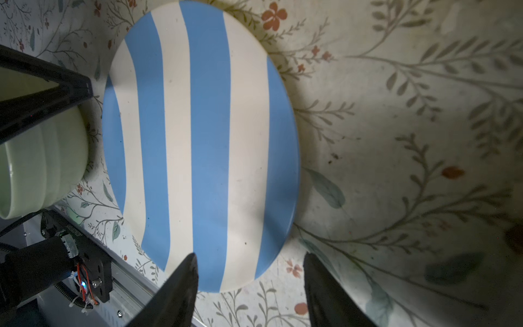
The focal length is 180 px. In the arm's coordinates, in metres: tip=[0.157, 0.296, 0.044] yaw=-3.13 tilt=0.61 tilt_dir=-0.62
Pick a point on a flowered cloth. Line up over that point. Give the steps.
Flowered cloth: pixel (410, 142)
Where the gripper would land: (268, 241)
Gap right in the picture ≈ 0.066 m
Gap up in the picture ≈ 0.058 m
Picture right, in the arm's axes = (cos(yaw), sin(yaw)) = (cos(-3.13), sin(-3.13)) = (-1.000, -0.012)
Picture up, in the arm's axes = (-sin(yaw), cos(yaw)) = (0.012, -1.000)
Move = gap right * picture right + gap up * picture up = 0.066 * (-1.000, -0.012) + 0.058 * (0.012, -1.000) = (-0.065, -0.059) m
New position = tip + move = (0.157, 0.296) + (-0.065, -0.059) = (0.092, 0.237) m
Distance to move = sqrt((-0.065)^2 + (-0.059)^2) = 0.088 m
Lined up already (within 0.02 m)? 0.088 >= 0.02, so no
